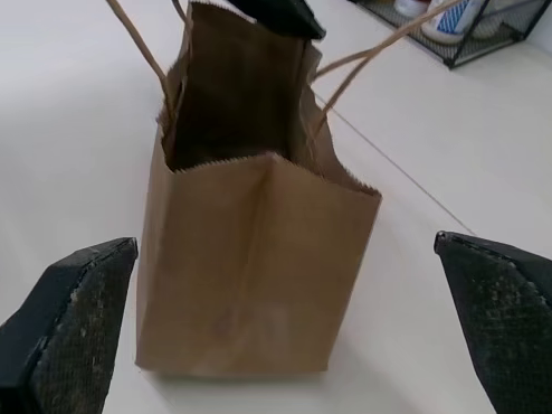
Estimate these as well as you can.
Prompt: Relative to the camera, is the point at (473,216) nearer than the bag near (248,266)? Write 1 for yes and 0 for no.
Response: 0

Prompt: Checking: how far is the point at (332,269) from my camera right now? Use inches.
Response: 8.3 in.

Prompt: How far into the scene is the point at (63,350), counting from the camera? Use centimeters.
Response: 6.2 cm.

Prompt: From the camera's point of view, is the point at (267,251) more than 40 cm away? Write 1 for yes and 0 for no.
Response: 0

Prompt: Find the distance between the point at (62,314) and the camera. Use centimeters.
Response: 6.3 cm.

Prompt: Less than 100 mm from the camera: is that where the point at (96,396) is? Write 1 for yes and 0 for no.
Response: 1

